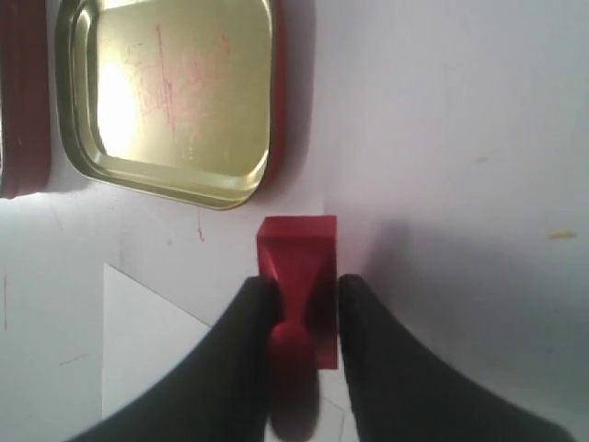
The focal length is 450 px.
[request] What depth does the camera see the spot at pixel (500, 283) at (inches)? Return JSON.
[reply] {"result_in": 4.4}
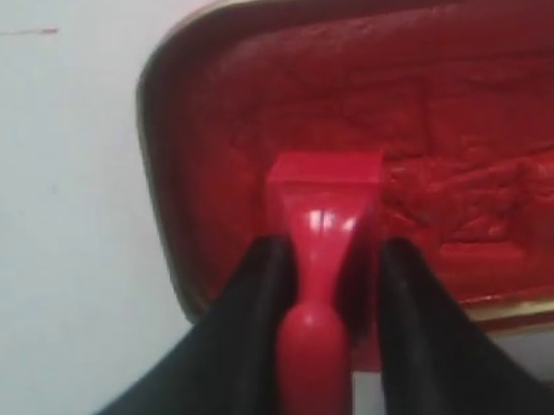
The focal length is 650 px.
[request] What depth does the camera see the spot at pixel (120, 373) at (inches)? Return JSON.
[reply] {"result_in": 7.2}
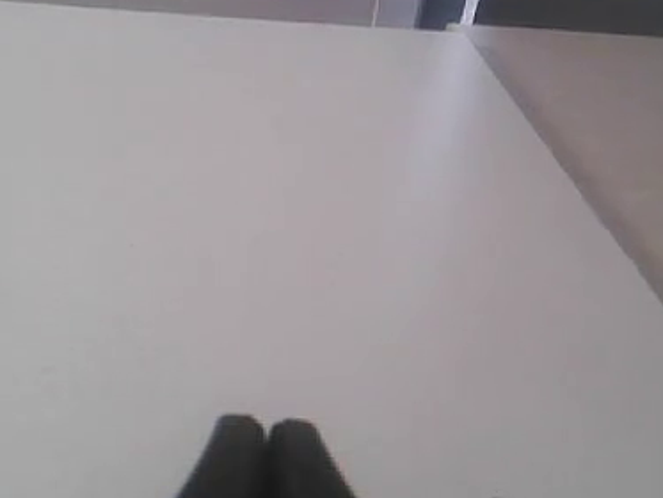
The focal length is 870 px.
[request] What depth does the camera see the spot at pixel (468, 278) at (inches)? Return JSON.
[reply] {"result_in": 17.7}
